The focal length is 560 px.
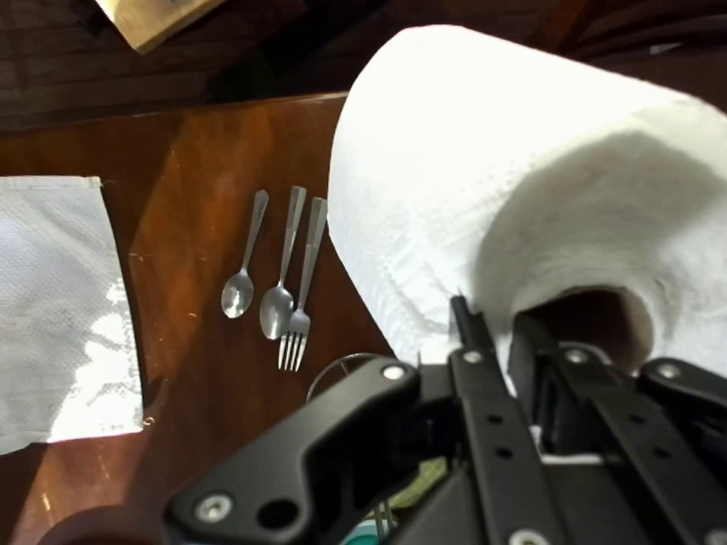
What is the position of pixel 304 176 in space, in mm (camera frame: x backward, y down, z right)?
(-577, -99, -60)

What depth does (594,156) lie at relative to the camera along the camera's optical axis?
127 mm

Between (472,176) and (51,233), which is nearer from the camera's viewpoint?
(472,176)

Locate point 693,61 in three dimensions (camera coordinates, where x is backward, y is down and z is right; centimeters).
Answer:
(-59.2, -23.1, 36.1)

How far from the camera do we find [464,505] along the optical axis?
85 mm

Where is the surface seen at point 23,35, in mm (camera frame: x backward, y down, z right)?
(-1210, -497, -710)

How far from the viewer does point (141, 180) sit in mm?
563

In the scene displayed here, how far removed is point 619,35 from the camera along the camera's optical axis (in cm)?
60.9

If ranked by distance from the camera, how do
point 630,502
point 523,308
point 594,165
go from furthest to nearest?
point 523,308 → point 594,165 → point 630,502

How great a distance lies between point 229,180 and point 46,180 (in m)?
0.17

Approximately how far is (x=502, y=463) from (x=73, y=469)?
647 millimetres

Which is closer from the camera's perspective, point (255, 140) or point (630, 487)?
point (630, 487)

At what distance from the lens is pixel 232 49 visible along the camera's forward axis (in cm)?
124.9

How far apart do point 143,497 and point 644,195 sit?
63.8cm

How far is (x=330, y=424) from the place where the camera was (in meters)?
0.10

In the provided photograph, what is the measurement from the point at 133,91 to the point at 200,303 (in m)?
0.85

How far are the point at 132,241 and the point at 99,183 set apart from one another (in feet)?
0.21

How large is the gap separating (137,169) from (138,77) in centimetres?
80.1

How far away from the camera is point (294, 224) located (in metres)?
0.58

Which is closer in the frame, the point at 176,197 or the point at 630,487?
the point at 630,487

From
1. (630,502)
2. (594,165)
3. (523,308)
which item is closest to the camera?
(630,502)

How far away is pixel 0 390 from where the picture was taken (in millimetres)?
581

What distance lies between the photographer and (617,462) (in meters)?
0.09
